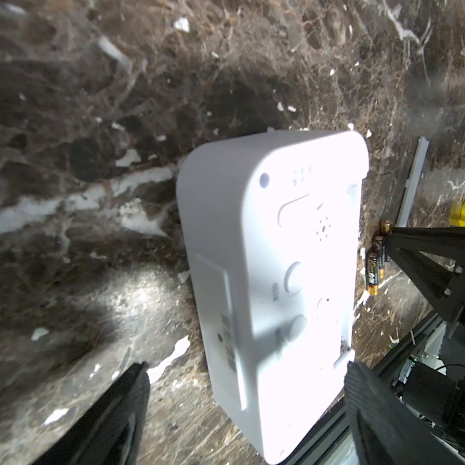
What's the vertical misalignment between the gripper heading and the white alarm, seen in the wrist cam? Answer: Up: 6.1 centimetres.
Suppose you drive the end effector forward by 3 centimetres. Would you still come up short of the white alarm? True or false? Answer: False.
